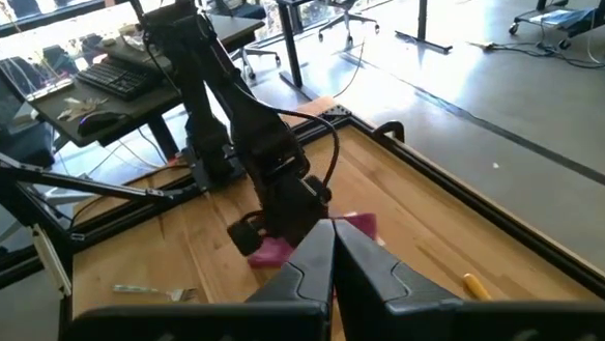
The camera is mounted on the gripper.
From the lens, the point at column 48, row 131 is about 2.05 meters away.
In camera coordinates, the point at column 430, row 64 has a depth of 3.08 meters.
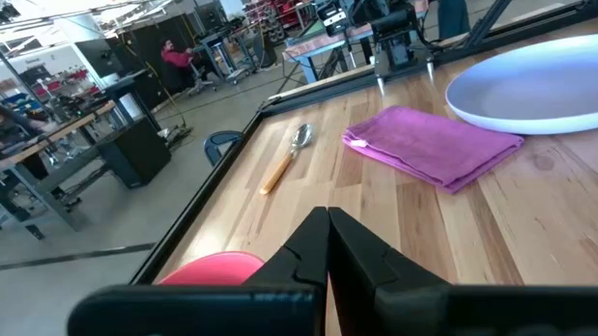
From the lens, the point at column 52, row 116 is about 3.13 meters away.
In camera coordinates, the point at column 155, row 42 has a depth of 4.78 meters.
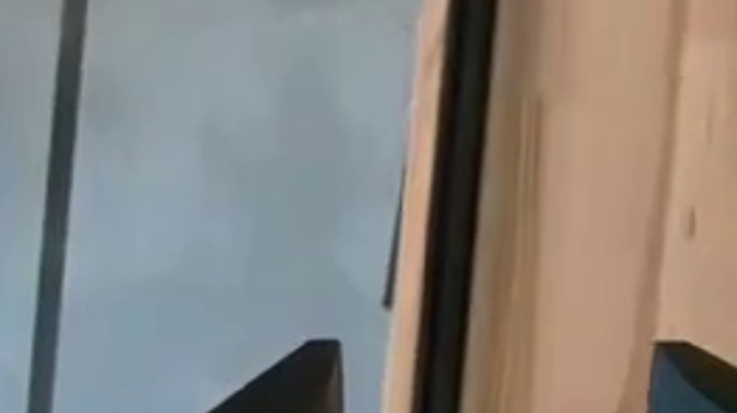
From the lens, the point at column 4, row 372 is about 1.99 meters away.
In camera coordinates, the point at column 431, row 346 has a depth of 0.47 meters.
